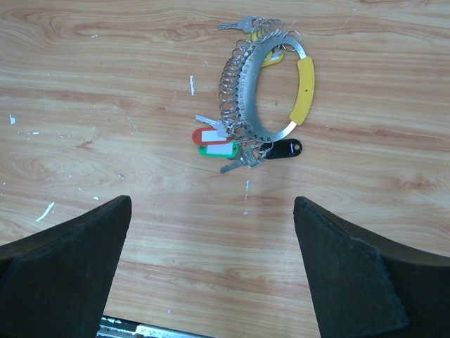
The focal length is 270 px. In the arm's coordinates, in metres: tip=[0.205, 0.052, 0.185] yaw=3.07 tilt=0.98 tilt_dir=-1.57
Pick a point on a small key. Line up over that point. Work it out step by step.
Small key: at (247, 160)
Spot straight below the gripper: (232, 200)
Error right in the picture: about 0.018 m
Error up in the picture: about 0.047 m
Picture right, in the arm's axes = (cos(yaw), sin(yaw)) = (cos(3.07), sin(3.07)) = (-0.997, 0.072)
Picture up, in the arm's axes = (-sin(yaw), cos(yaw)) = (-0.072, -0.997)
Move = error right * picture right + error up * picture up = 0.018 * (-0.997, 0.072) + 0.047 * (-0.072, -0.997) = (-0.021, -0.046) m
New position = tip + move = (0.205, 0.052) + (-0.021, -0.046) = (0.184, 0.006) m
Length of the move = sqrt((-0.021)^2 + (-0.046)^2) = 0.051 m
Lined up before moving (within 0.02 m)? 0.051 >= 0.02, so no
